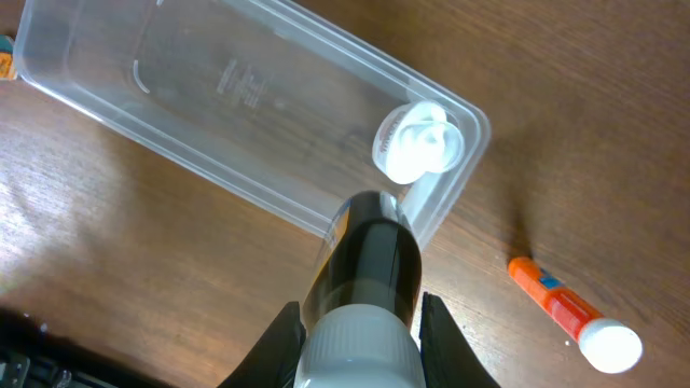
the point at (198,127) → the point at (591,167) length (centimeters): 38.9
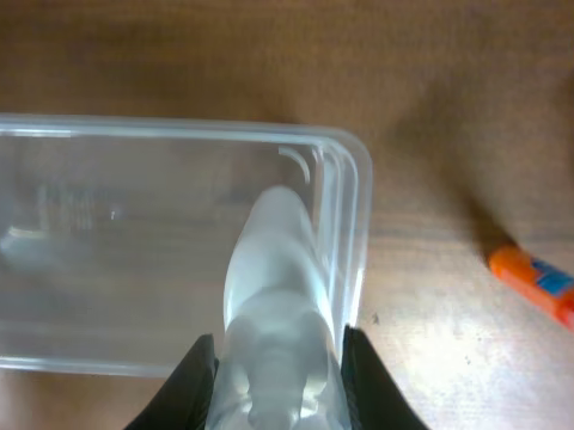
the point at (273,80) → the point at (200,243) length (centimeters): 12.9
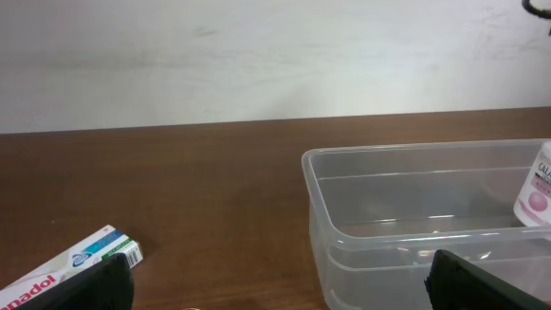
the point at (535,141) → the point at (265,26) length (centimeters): 43.1
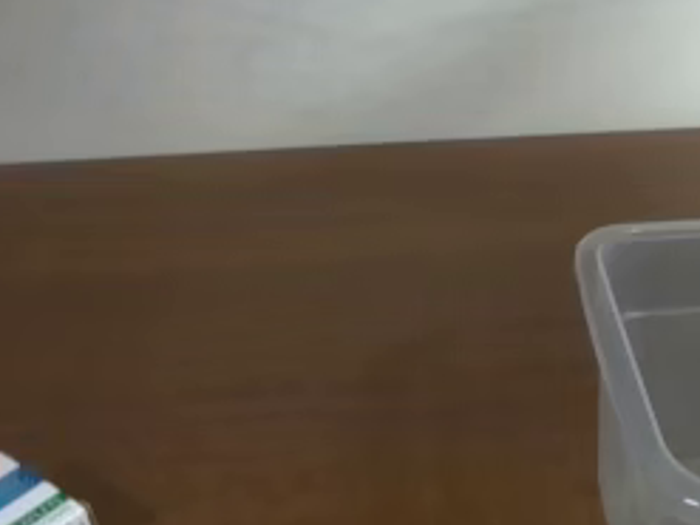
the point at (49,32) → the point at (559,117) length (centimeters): 32.4
